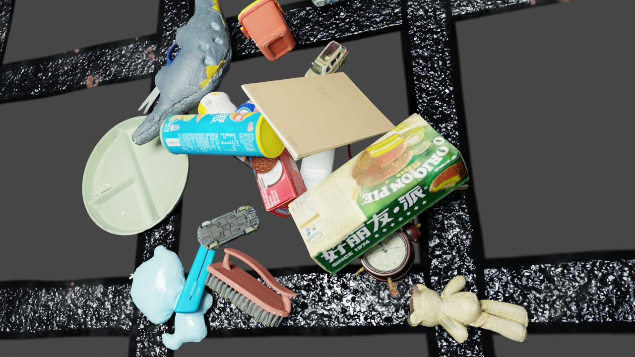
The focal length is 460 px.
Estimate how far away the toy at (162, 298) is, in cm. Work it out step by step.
Edges: (141, 264), (203, 338)
Physical size across the view ~ 16.1 cm
Size in the image = sqrt((203 - 141)**2 + (338 - 264)**2) = 97 px
Distance from the camera = focal length * physical size / size in the image = 460 * 16.1 / 97 = 76.4 cm
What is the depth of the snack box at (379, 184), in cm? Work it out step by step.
Edges: (305, 244), (449, 142)
Physical size across the view ~ 25.3 cm
Size in the image = sqrt((449 - 305)**2 + (244 - 142)**2) = 176 px
Distance from the camera = focal length * physical size / size in the image = 460 * 25.3 / 176 = 66.1 cm
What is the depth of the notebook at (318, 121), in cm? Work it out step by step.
Edges: (242, 85), (394, 126)
Physical size across the view ~ 24.4 cm
Size in the image = sqrt((394 - 242)**2 + (126 - 85)**2) = 157 px
Distance from the camera = focal length * physical size / size in the image = 460 * 24.4 / 157 = 71.5 cm
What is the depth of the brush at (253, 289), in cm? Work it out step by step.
Edges: (211, 263), (287, 317)
Physical size across the view ~ 14.4 cm
Size in the image = sqrt((287 - 211)**2 + (317 - 263)**2) = 93 px
Distance from the camera = focal length * physical size / size in the image = 460 * 14.4 / 93 = 71.2 cm
